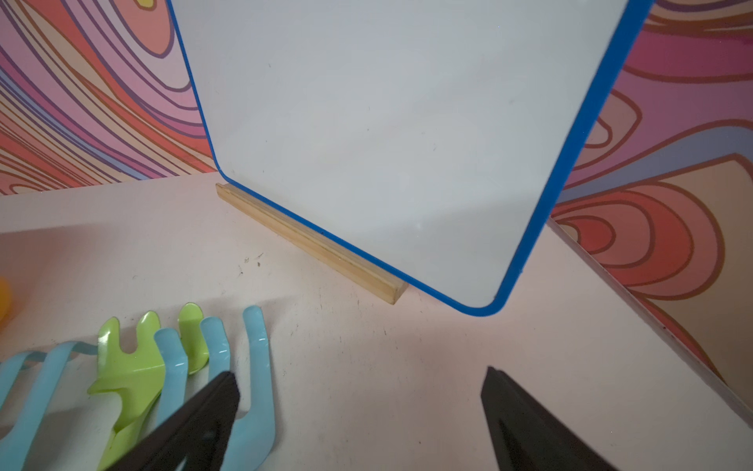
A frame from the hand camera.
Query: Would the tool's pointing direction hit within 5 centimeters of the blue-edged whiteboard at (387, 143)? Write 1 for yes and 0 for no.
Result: 0
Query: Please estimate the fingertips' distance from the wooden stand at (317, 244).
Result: about 12.7 centimeters
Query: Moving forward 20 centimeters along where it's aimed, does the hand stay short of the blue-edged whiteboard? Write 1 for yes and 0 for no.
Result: 0
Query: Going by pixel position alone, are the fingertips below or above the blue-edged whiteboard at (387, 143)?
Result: below
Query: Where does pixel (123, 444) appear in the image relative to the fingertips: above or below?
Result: below
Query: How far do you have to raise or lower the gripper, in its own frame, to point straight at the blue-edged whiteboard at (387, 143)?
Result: up by 6.5 centimeters
